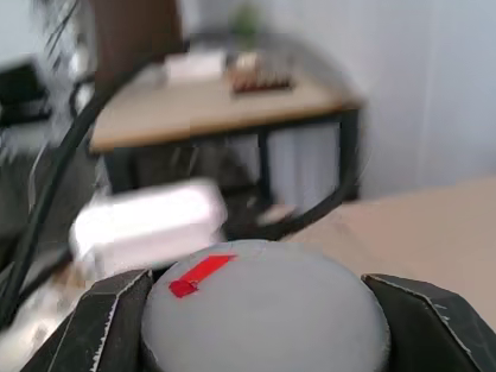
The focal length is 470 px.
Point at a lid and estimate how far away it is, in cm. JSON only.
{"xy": [266, 340], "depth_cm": 8.5}
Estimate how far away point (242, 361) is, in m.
0.082
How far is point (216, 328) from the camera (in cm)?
8.8
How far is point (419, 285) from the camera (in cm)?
8.6
